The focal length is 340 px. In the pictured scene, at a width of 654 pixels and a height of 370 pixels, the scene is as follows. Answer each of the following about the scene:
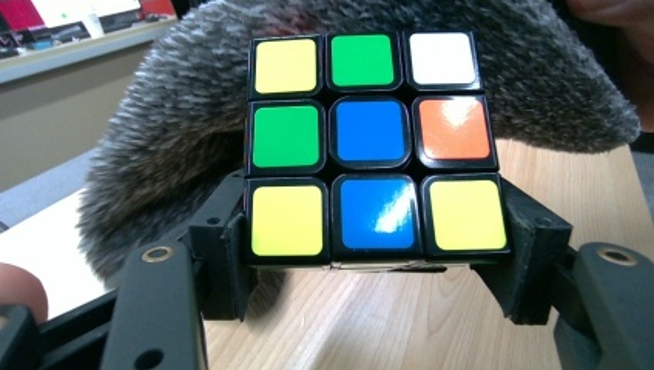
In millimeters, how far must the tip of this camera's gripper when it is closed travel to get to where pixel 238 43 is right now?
71

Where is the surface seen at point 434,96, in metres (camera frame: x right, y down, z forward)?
(0.027, -0.023, 0.085)

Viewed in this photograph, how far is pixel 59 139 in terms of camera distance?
132.1 cm

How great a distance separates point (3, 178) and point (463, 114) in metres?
1.631

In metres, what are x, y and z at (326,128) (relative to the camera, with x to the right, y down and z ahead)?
(0.000, -0.014, 0.085)

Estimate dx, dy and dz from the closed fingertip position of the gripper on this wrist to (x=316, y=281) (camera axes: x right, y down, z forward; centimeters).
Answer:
(-1.7, 7.2, 14.6)

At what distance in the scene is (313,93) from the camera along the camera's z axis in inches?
3.43

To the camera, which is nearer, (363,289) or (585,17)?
(585,17)

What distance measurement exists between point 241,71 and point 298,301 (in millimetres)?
175

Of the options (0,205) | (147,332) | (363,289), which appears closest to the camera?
(147,332)

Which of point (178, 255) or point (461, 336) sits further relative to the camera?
point (461, 336)

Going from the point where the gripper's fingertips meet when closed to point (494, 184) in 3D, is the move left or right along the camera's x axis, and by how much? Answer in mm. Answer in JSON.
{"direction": "right", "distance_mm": 30}

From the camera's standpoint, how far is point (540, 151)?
36.2 cm

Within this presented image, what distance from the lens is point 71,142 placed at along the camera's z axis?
135.8cm

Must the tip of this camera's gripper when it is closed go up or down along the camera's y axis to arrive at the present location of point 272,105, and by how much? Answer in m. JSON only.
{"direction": "up", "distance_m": 0.022}

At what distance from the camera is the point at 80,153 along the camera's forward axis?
4.581 feet

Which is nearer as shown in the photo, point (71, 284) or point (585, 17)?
point (585, 17)

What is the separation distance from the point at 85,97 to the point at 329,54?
166.8 cm

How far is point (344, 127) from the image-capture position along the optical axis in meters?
0.084

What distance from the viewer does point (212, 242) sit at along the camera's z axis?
0.239 feet

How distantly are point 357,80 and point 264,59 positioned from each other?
0.026 meters

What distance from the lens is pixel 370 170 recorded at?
81mm

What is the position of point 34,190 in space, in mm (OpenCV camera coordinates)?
(-1177, 21, 1338)

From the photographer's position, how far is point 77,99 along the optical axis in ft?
4.463

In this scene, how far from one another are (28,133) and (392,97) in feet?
5.297

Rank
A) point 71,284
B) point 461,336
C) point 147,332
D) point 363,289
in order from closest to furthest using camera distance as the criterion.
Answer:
point 147,332, point 461,336, point 363,289, point 71,284

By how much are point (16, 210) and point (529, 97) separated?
5.748 feet
